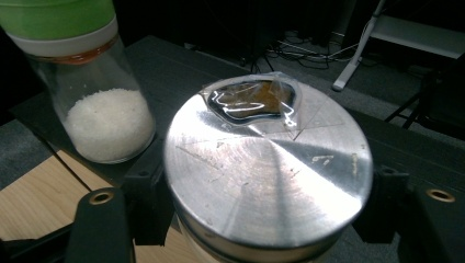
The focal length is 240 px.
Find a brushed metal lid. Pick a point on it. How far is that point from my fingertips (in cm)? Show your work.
Where the fingertips would meet: at (251, 145), depth ≈ 11.2 cm
Brushed metal lid: at (263, 169), depth ≈ 6.7 cm
Forward = object depth - fingertip depth = 6.7 - 11.2 = -4.5 cm
Right of the fingertips ≈ 0.0 cm
Down from the fingertips ≈ 0.4 cm
Distance = √(forward² + right² + down²) = √((-4.5)² + 0.0² + 0.4²) = 4.5 cm
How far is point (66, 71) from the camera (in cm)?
13.4
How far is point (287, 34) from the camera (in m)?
2.21
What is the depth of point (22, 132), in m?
1.31
